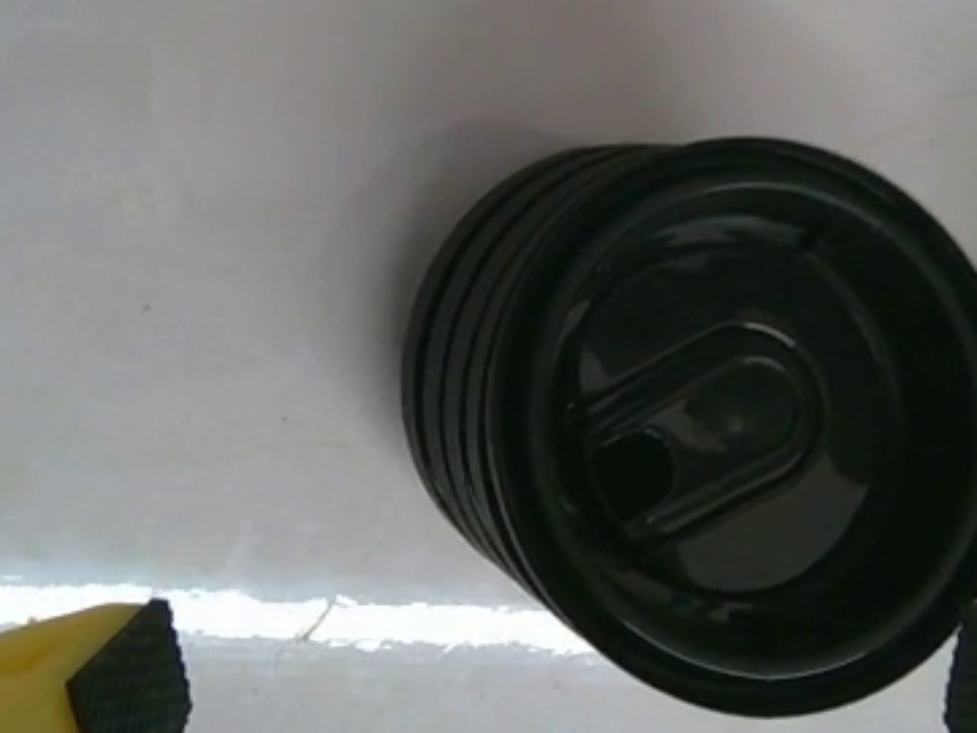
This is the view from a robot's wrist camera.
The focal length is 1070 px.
What's the sideways correction so the jaws line up with the black lids at [720, 422] (inches)? Format: JSON Use signs: + is right. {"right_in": 1.2}
How far is it, along the gripper's heading, from the fingertips to the black lids at [720, 422] (inches)? Format: JSON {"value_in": 3.8}
